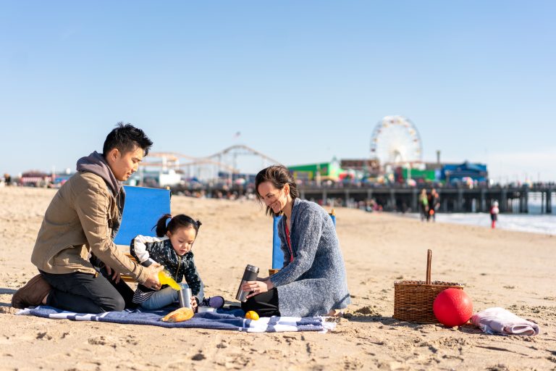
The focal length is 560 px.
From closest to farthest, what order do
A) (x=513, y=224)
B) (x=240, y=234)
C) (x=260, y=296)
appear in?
(x=260, y=296) < (x=240, y=234) < (x=513, y=224)

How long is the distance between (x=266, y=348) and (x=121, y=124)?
5.85 ft

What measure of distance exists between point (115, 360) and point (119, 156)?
1482 millimetres

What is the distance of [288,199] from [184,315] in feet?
3.52

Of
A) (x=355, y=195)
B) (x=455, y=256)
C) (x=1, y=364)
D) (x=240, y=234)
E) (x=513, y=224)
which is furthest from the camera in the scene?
(x=355, y=195)

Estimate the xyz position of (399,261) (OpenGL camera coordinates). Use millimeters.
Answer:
(2099, -1314, -9555)

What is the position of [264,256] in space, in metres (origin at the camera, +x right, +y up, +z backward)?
(-0.23, -1.22, -9.46)

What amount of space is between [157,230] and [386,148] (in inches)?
2559

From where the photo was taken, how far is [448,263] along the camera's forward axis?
9578 millimetres

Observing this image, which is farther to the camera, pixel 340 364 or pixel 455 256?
pixel 455 256

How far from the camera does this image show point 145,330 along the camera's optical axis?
341 centimetres

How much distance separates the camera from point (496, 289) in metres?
6.20

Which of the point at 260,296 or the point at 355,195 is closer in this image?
the point at 260,296

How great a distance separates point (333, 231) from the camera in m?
4.05

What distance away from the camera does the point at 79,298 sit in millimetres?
3799

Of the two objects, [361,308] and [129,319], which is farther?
[361,308]

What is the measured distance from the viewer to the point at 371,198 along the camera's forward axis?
201 ft

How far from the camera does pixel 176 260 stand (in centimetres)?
409

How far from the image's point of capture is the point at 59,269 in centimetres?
370

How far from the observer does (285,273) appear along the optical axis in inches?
149

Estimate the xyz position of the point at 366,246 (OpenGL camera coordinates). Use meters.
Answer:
(2.02, -1.38, -12.64)

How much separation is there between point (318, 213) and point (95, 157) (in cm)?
156

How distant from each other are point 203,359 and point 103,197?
53.6 inches
